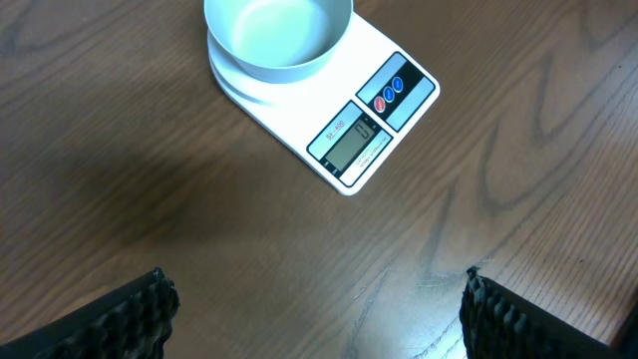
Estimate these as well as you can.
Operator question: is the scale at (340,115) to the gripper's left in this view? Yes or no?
No.
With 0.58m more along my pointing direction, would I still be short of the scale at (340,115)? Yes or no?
No.
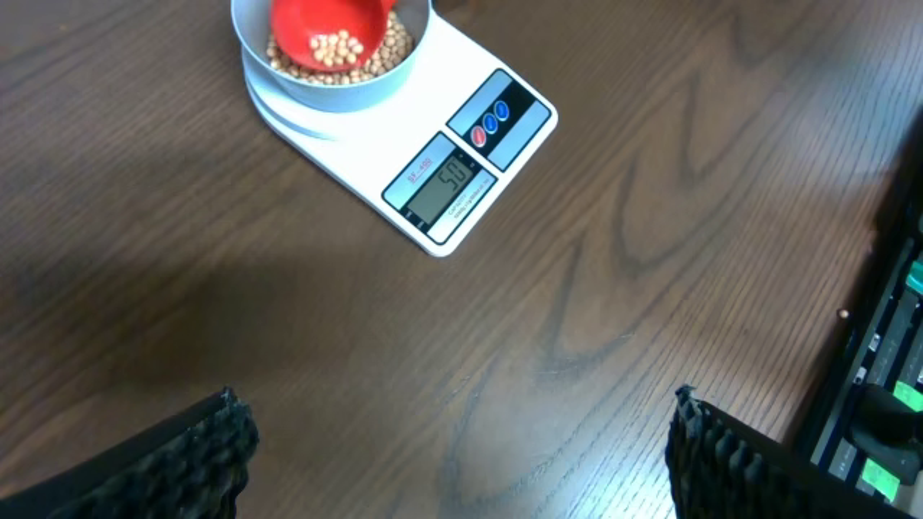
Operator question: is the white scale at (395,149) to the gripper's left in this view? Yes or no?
Yes.
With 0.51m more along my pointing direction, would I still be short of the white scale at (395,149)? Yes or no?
No.
